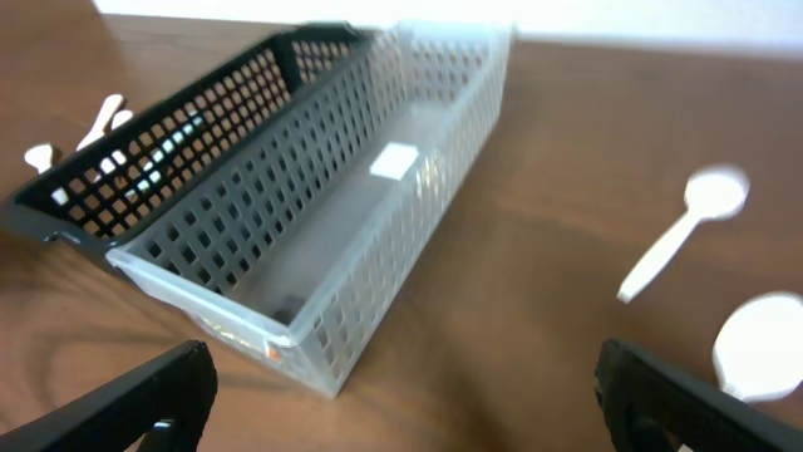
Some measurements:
How far in the gripper's pointing direction does the spoon seen at <718, 187> lie beyond the fingertips (mm)? No need to be exact. Format: JSON -> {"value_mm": 229}
What's the sideways correction so the jaws line up with the spoon seen at <718, 187> (mm)? No need to be exact. Format: JSON Count right as positive. -> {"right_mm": 249}
